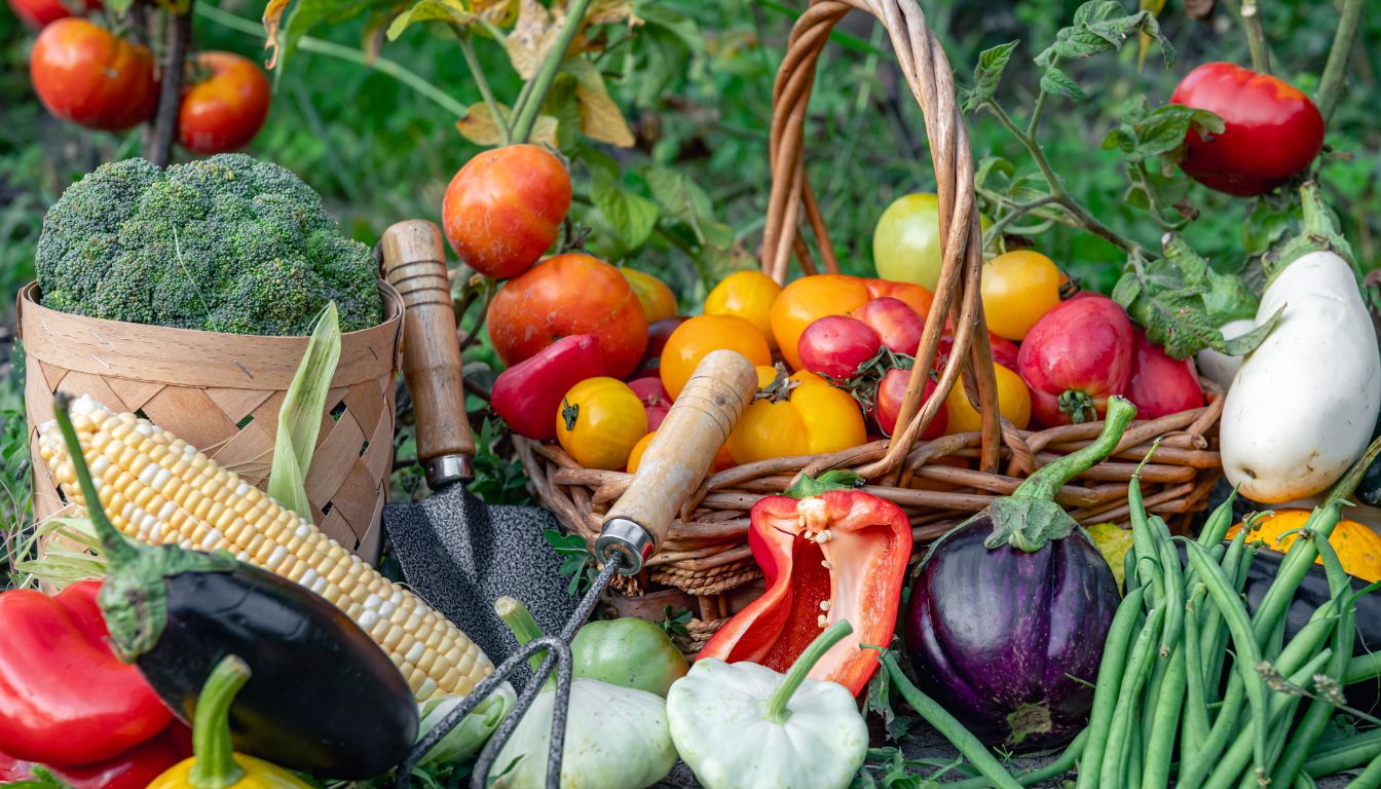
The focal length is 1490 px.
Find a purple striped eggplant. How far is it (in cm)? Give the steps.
Location: (1016, 609)
Edge pixels: (983, 740), (1111, 400)
Apparent size = sqrt((1111 - 983)^2 + (740 - 400)^2) = 363 px
True size: about 16.3 cm
Distance from the camera = focal length * true size / apparent size = 1490 * 16.3 / 363 = 66.9 cm
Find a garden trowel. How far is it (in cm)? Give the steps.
Location: (453, 519)
Edge pixels: (396, 224), (502, 655)
Apparent size = sqrt((502 - 396)^2 + (655 - 224)^2) = 444 px
True size: about 23.2 cm
Distance from the camera = focal length * true size / apparent size = 1490 * 23.2 / 444 = 77.9 cm
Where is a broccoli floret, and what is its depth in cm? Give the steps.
Location: (201, 251)
Edge pixels: (44, 233), (373, 267)
Apparent size = sqrt((373 - 44)^2 + (267 - 233)^2) = 331 px
True size: about 16.0 cm
Distance from the camera = focal length * true size / apparent size = 1490 * 16.0 / 331 = 72.0 cm
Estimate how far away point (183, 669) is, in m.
0.551
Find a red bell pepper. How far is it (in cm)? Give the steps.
Location: (821, 581)
Edge pixels: (766, 665), (879, 499)
Apparent size = sqrt((879 - 766)^2 + (665 - 499)^2) = 201 px
True size: about 9.4 cm
Distance from the camera = focal length * true size / apparent size = 1490 * 9.4 / 201 = 69.7 cm
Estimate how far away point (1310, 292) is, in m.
0.796
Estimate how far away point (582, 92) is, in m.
1.038
